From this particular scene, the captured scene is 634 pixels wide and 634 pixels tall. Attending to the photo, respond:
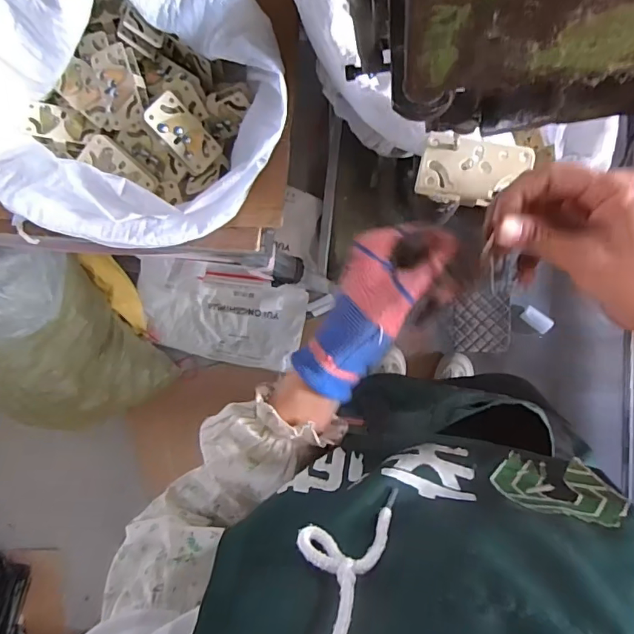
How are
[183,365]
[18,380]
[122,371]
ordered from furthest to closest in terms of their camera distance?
[183,365] → [122,371] → [18,380]

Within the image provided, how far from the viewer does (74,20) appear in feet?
1.495

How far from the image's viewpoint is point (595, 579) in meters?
0.217

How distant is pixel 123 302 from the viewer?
4.658ft

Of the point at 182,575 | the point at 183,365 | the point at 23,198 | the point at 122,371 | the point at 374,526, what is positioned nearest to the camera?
the point at 374,526

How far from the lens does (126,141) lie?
0.529 metres

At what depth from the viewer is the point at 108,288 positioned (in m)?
1.351

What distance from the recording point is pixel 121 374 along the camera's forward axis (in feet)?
4.317

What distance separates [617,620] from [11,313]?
1140 millimetres

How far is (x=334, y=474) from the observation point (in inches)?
12.45

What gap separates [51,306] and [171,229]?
73.7 centimetres

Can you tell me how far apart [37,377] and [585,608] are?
1278mm

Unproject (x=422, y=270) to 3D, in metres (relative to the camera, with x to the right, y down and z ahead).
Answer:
(0.069, -0.030, 0.308)

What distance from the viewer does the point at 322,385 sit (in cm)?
33.2

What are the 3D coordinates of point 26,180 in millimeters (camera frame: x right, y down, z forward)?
(-272, -128, 443)

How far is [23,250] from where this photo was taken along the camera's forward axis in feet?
3.162

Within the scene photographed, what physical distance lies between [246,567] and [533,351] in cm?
122.9

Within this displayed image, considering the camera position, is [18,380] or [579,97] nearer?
[579,97]

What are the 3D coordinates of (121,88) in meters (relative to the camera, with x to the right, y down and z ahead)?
(-0.203, -0.237, 0.493)

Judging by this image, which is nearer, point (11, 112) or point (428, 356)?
point (11, 112)

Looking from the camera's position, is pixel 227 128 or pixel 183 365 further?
pixel 183 365

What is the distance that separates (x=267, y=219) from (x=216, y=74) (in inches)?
6.70

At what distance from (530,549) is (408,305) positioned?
5.86 inches
